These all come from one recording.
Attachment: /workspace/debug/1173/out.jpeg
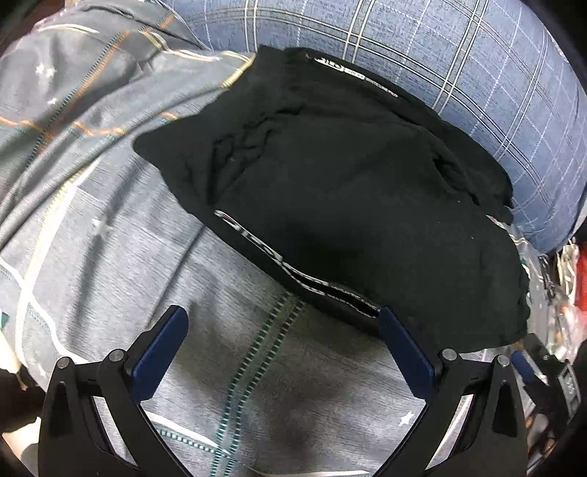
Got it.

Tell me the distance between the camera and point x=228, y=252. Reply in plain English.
From the lens, point x=228, y=252 is about 14.4 centimetres away.
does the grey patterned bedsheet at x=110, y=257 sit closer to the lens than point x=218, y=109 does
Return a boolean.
true
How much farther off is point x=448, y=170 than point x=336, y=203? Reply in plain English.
The difference in camera distance, point x=448, y=170 minus point x=336, y=203, is 3.9 centimetres.
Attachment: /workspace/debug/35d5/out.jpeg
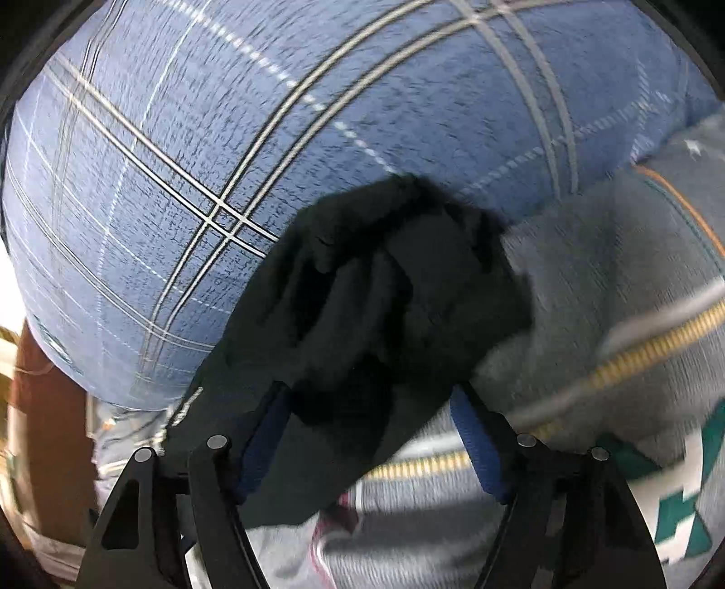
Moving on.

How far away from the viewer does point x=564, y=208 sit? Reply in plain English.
The scene depth at point x=564, y=208 is 12.2 centimetres.
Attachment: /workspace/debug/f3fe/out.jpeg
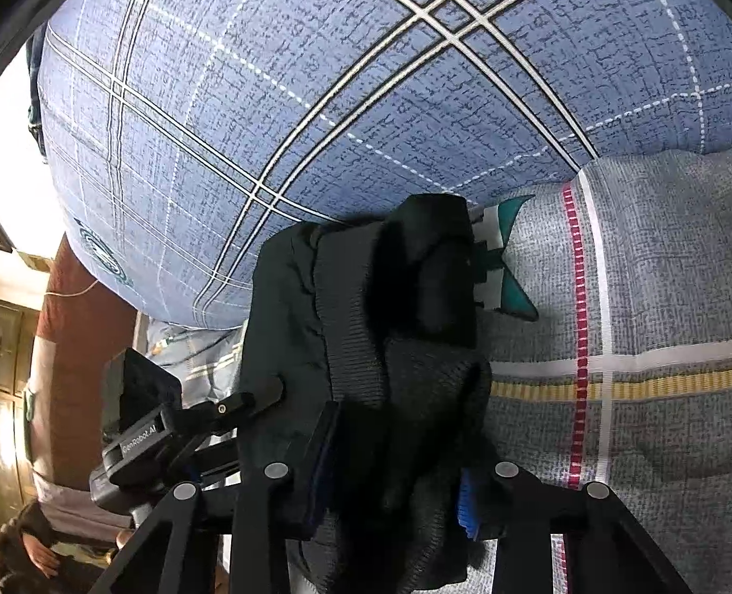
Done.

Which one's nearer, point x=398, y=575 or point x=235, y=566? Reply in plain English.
Of point x=398, y=575 and point x=235, y=566, the shallower in depth is point x=235, y=566.
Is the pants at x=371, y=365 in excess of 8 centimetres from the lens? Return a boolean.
true
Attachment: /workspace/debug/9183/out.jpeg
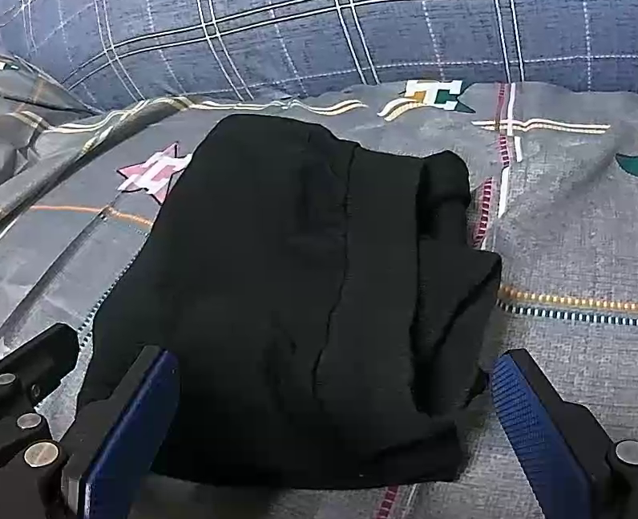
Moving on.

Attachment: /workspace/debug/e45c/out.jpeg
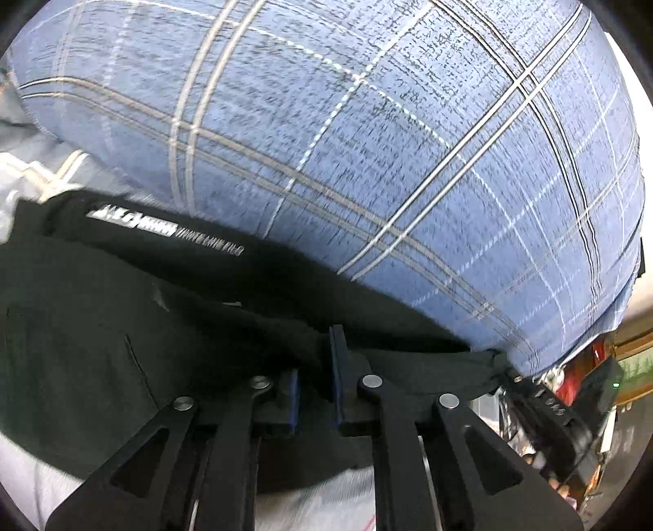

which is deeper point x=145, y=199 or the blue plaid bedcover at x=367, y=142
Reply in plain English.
Of the pair point x=145, y=199 and the blue plaid bedcover at x=367, y=142, the one farther out is point x=145, y=199.
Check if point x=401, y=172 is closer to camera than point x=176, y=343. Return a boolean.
false
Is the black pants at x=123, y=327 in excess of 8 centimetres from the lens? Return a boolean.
true
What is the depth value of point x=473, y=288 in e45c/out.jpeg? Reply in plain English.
The distance from the camera to point x=473, y=288 in e45c/out.jpeg is 21.0 centimetres.
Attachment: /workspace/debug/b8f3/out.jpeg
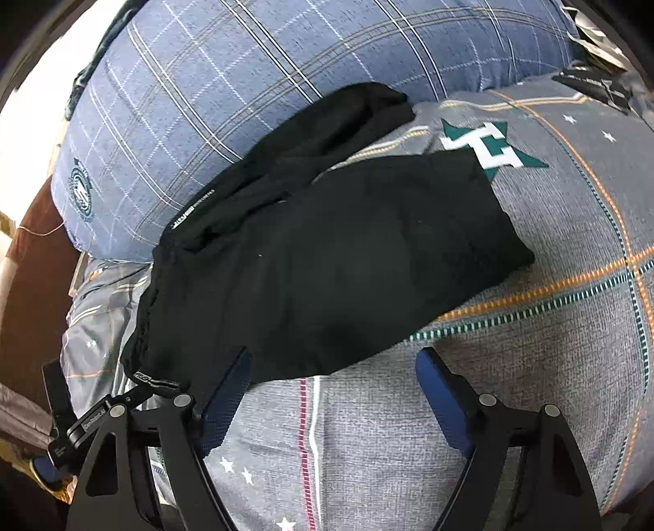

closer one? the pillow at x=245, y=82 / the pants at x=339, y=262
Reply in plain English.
Of the pillow at x=245, y=82 and the pants at x=339, y=262, the one in front from the camera's view is the pants.
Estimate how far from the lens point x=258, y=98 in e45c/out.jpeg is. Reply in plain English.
By my estimate, point x=258, y=98 in e45c/out.jpeg is 11.7 centimetres from the camera.
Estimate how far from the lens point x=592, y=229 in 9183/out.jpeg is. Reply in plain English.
By my estimate, point x=592, y=229 in 9183/out.jpeg is 27.0 centimetres from the camera.
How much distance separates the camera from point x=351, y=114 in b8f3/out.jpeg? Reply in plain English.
The range from the camera to point x=351, y=114 in b8f3/out.jpeg is 26.0 centimetres.
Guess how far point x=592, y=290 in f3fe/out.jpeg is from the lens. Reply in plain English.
Looking through the camera, point x=592, y=290 in f3fe/out.jpeg is about 10.8 centimetres away.
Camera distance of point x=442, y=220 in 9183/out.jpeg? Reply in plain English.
Looking through the camera, point x=442, y=220 in 9183/out.jpeg is about 24.3 centimetres away.
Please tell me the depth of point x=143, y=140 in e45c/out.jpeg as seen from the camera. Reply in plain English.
The distance between the lens and point x=143, y=140 in e45c/out.jpeg is 13.5 centimetres.
